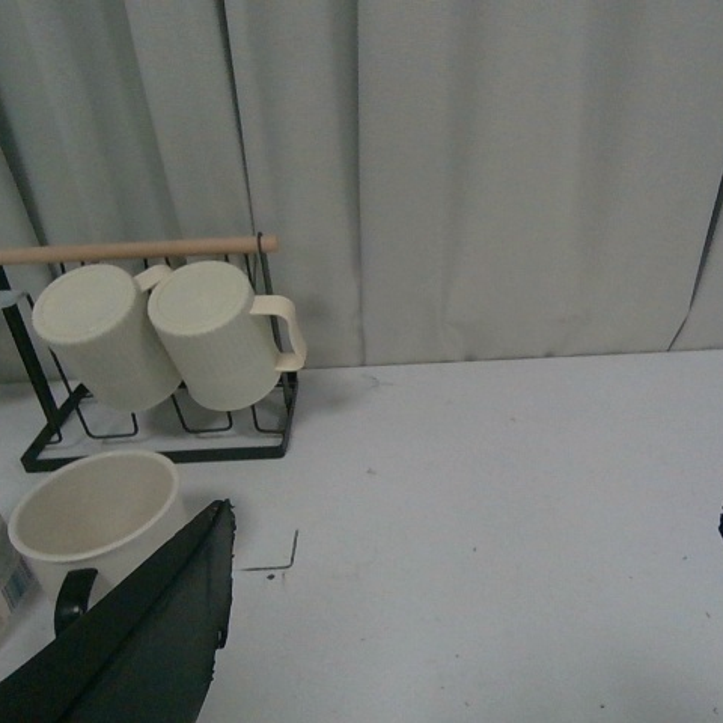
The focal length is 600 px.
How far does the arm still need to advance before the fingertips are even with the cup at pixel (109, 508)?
Something like 22.6 centimetres.
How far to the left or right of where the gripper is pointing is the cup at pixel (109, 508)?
It's 21.0 centimetres left.
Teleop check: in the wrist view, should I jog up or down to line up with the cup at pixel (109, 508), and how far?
That's 21.5 centimetres down, gripper frame.
